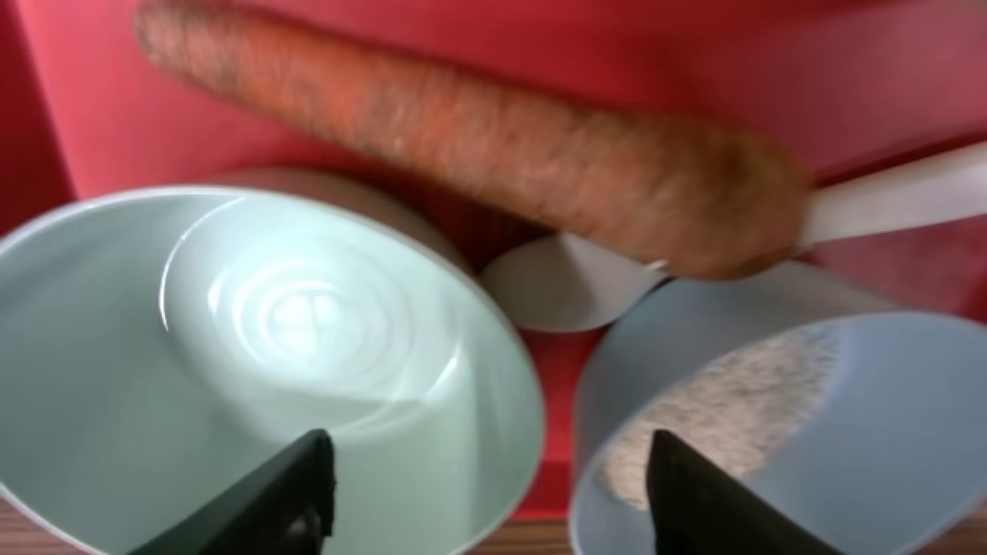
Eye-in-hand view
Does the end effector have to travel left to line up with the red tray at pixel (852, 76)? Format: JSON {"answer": false}
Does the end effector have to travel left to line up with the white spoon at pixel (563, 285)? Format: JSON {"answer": false}
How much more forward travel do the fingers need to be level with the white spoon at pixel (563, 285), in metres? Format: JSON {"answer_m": 0.053}
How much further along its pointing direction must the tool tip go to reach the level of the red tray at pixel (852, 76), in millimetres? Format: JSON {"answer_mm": 62}
